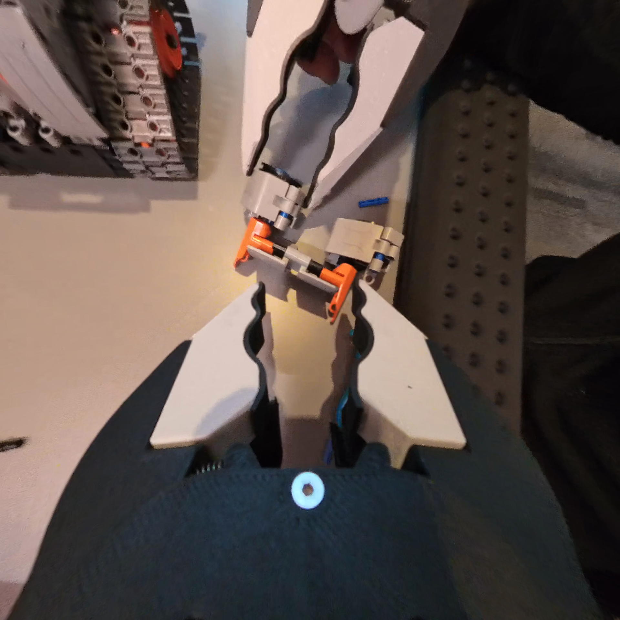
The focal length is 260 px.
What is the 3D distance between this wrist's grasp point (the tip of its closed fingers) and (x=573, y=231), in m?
1.602

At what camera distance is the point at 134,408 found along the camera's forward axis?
0.068 meters

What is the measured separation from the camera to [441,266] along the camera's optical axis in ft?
0.618

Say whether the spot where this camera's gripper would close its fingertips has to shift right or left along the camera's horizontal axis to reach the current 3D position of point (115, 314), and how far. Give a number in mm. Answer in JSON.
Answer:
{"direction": "left", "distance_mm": 132}

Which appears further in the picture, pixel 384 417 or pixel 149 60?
pixel 149 60

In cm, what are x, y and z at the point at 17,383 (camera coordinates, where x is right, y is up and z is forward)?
(-18.3, -4.6, 16.3)

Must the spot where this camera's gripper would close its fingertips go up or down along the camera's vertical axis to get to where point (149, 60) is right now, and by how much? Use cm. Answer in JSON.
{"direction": "up", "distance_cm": 11.7}

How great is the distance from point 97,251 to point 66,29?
4.52 inches

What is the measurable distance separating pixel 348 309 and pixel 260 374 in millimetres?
128

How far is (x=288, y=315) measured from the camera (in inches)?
7.49

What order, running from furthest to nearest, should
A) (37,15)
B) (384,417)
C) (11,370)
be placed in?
1. (11,370)
2. (37,15)
3. (384,417)

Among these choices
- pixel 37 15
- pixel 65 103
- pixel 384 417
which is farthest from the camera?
pixel 65 103

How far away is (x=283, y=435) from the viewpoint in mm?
176

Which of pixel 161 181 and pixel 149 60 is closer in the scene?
pixel 149 60

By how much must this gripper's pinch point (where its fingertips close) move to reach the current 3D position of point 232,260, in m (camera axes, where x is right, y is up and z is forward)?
(-0.058, 0.021, 0.041)

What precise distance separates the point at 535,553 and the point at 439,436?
2.2 cm

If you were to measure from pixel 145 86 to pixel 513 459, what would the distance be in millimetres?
224

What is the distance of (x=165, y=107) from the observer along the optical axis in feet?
0.490

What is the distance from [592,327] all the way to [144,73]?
1.153 ft

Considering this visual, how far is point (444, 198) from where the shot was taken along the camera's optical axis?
0.198 m

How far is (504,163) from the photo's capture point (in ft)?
0.690

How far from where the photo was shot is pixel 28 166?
0.558 ft

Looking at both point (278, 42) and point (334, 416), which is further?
point (334, 416)

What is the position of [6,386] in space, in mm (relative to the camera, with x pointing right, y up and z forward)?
(-189, -48, 162)

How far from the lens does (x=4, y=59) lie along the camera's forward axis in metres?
0.108

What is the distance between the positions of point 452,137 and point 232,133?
176mm

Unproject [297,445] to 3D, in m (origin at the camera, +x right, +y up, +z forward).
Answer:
(-0.008, -0.092, 0.176)
